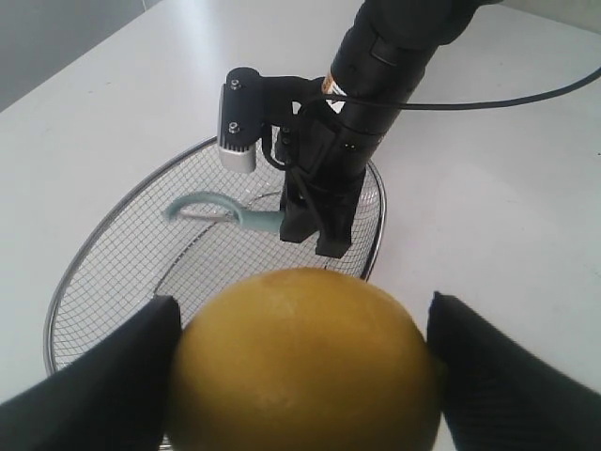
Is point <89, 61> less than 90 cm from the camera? Yes
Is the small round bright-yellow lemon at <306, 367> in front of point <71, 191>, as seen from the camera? Yes
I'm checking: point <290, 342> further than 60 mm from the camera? Yes
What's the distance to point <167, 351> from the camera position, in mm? 107 mm
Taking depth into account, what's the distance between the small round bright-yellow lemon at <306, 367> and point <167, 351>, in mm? 36 mm
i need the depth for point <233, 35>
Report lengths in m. 0.672 m
